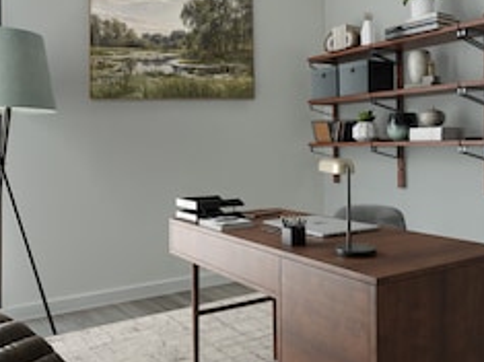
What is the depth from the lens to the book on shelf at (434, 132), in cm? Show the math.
Edge pixels: (408, 134), (461, 133)
True size across the view ≈ 36.1 cm
Apparent size = √((461 − 408)² + (134 − 133)²) = 53 px
Focal length ≈ 540 px
Depth = focal length × true size / apparent size = 540 × 36.1 / 53 = 367.8 cm
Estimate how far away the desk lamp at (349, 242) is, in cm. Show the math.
Edge pixels: (333, 157), (357, 257)
True size across the view ≈ 32.8 cm
Apparent size = √((357 − 333)² + (257 − 157)²) = 103 px
Depth = focal length × true size / apparent size = 540 × 32.8 / 103 = 172.0 cm
